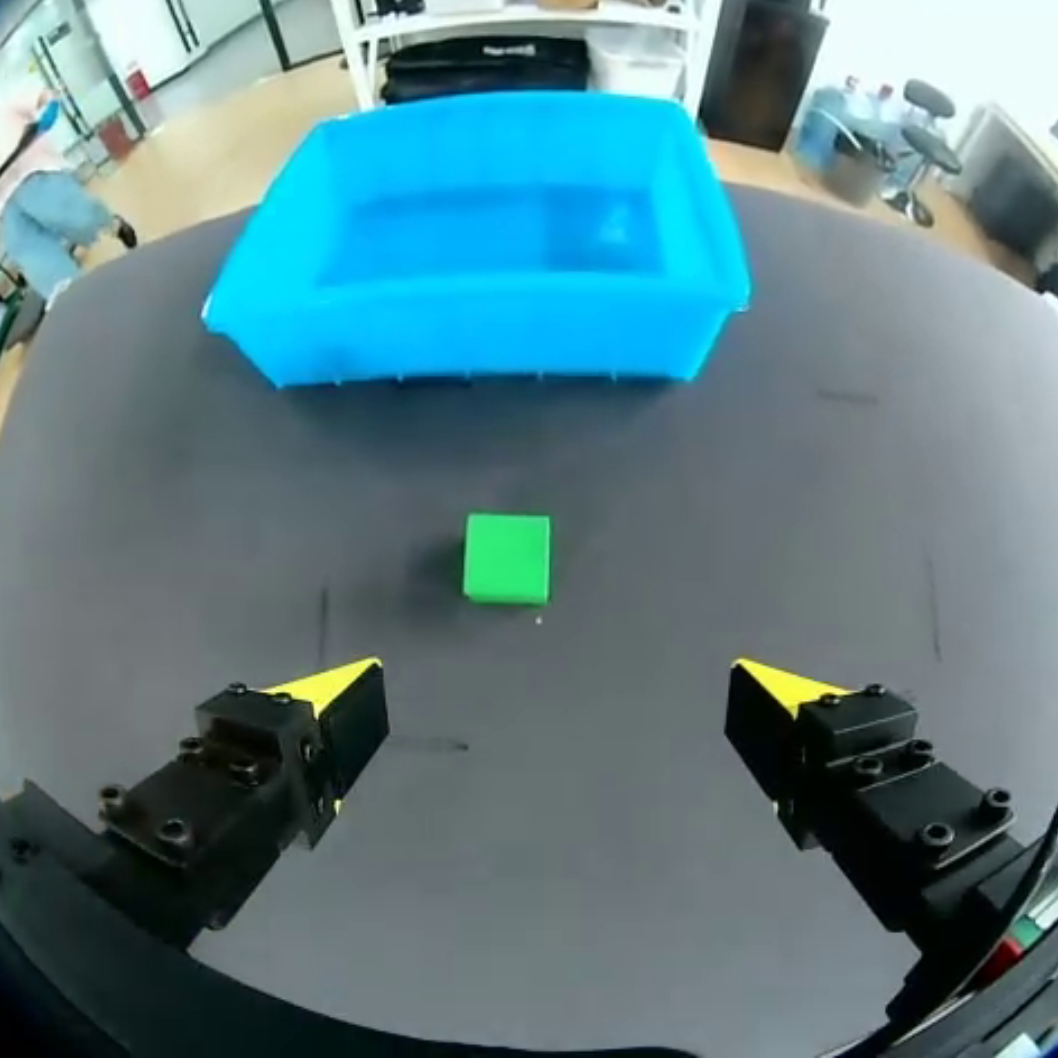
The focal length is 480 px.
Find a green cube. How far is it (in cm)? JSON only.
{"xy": [505, 548], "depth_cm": 16.8}
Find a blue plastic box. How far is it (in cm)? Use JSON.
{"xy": [536, 229], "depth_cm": 24.7}
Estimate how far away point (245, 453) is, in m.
0.206
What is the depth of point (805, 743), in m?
0.070
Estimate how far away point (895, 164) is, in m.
1.081
